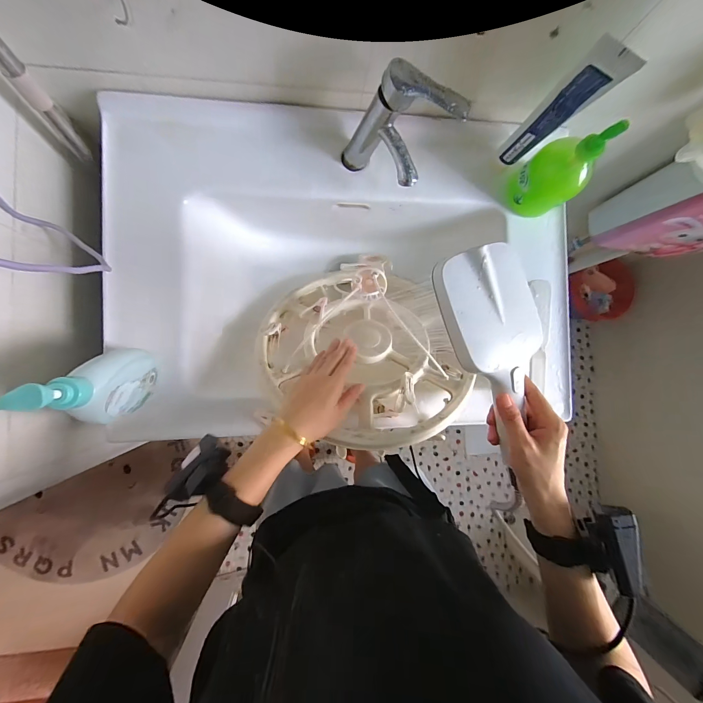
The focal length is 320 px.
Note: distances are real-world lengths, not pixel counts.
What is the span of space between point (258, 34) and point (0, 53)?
0.262 meters

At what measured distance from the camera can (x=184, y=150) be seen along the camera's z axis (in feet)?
1.535

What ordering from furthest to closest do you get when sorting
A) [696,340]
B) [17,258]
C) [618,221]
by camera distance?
[696,340] > [618,221] > [17,258]

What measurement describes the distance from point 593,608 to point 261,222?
635 millimetres

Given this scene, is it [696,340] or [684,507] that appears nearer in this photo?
[696,340]

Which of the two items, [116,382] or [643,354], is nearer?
[116,382]

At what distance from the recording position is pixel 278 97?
45.6 centimetres

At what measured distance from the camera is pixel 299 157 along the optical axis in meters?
0.506

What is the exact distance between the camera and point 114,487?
1.165 metres

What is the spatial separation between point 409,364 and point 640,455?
141.5 cm

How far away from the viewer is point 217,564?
32.9 centimetres

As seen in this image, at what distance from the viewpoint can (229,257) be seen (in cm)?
51.7

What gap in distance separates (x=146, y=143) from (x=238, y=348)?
0.311 meters

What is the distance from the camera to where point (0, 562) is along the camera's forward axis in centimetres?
118.2

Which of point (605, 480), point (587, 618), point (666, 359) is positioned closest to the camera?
point (587, 618)

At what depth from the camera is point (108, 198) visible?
44.1 cm

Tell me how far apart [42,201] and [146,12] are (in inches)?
10.49

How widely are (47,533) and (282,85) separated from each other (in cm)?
154.6

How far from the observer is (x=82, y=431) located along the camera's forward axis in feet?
1.598

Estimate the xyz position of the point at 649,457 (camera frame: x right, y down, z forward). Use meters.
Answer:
(1.184, 0.421, 1.279)

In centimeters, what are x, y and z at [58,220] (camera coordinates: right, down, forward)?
(-41.3, -18.5, 45.4)

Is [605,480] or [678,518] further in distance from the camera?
[605,480]

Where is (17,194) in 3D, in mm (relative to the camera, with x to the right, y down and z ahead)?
(-405, -190, 391)
